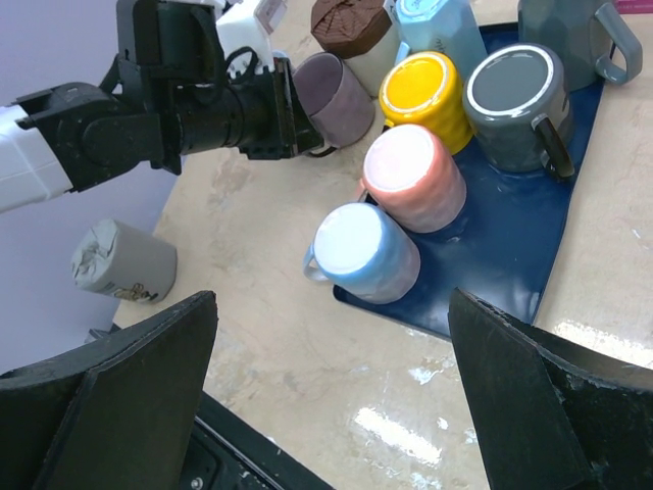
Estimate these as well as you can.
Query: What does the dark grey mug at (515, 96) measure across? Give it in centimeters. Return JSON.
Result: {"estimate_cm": 9.1}
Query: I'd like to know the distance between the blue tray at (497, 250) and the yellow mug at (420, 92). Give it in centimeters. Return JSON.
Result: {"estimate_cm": 17.3}
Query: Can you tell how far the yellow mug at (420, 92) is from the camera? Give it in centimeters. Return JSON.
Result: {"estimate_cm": 39.6}
